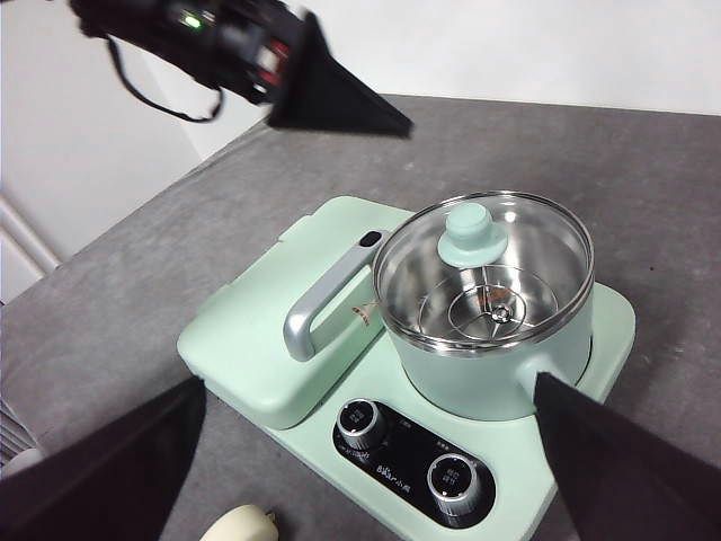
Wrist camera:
**Question:** In this image, how far are the gripper's fingertips from the lid?
**Answer:** ~10.2 inches

